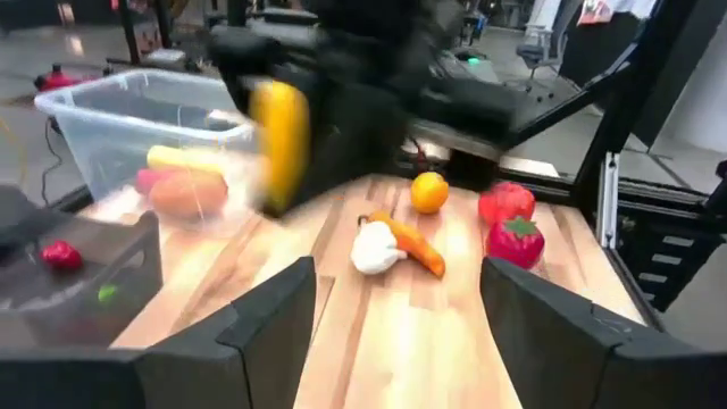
Q: teleop check: sideways distance from claw to the small red pepper at (x=59, y=255)?
A: left 33.3 centimetres
Q: What lateral offset do the fingertips have to make up to be aligned with the orange fruit?
A: right 8.2 centimetres
Q: What's the forward offset of the orange fruit from the fingertips along the tool axis?
A: about 43.0 centimetres
Q: How far to go forward till I'm level with the small red pepper at (x=59, y=255)?
A: about 24.4 centimetres
